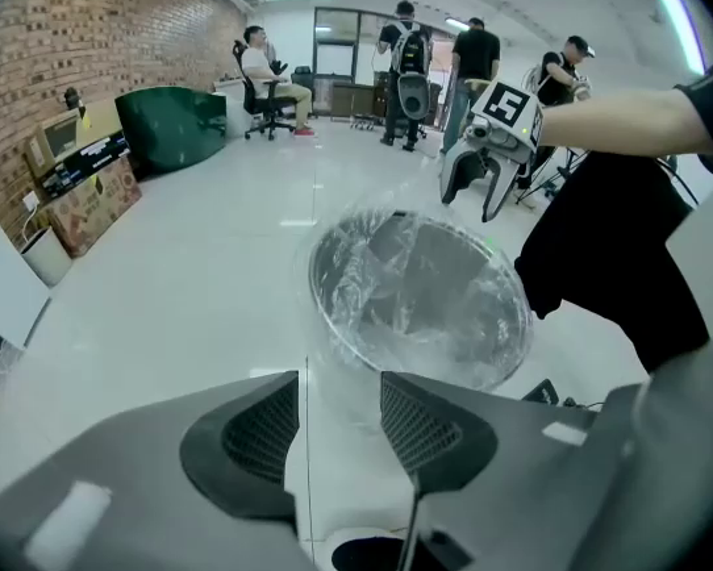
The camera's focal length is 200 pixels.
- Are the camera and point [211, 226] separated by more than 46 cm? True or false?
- true
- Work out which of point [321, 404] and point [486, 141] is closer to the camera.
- point [486, 141]
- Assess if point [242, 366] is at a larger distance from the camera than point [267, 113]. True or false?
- false
